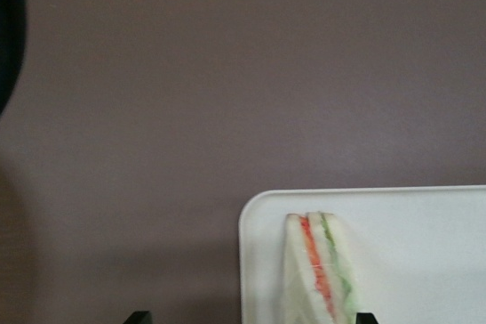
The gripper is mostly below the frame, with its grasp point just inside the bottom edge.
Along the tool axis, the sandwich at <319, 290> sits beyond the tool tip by 5.8 inches.
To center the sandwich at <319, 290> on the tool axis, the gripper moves 1.8 inches to the right and 1.9 inches down.
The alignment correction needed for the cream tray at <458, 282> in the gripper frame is 7.4 inches to the right and 2.0 inches down.
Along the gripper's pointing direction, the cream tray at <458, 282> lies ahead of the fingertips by 6.7 inches.
